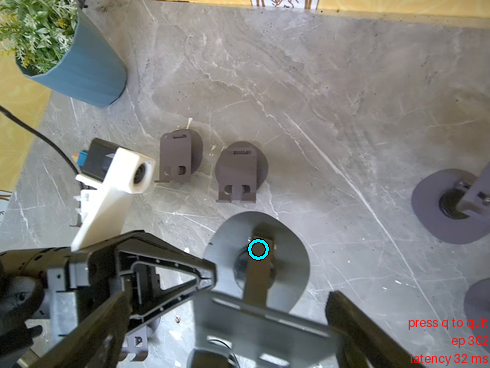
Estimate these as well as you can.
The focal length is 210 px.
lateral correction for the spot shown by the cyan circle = right 2.4 centimetres
